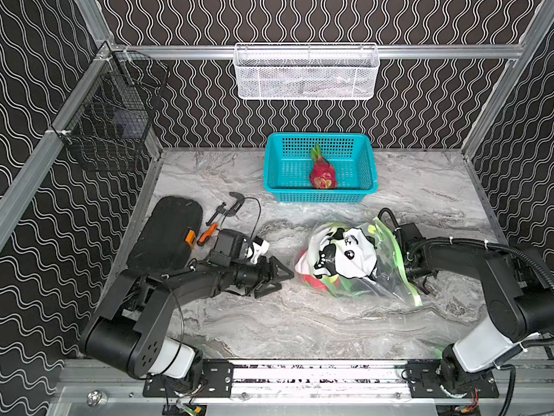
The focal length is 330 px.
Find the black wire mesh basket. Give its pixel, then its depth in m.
(116, 102), 1.025 m
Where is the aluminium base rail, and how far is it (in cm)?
(251, 381), 77.2 cm
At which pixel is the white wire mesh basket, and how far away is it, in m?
(304, 72), 1.053 m
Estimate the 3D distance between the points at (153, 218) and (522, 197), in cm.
110.1
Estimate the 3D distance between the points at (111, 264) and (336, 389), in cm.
72.9
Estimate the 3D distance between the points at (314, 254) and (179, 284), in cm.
39.2
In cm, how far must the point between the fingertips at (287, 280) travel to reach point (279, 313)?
8.6
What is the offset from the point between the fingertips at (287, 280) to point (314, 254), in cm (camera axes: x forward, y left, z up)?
-2.4, -7.0, 7.6
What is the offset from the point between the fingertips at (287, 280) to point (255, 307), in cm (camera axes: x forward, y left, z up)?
0.6, 8.4, -7.3
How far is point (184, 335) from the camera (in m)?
0.828
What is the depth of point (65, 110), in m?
0.760
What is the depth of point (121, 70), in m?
0.973
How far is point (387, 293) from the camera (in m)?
0.770
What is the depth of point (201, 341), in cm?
82.1
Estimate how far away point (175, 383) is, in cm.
69.0
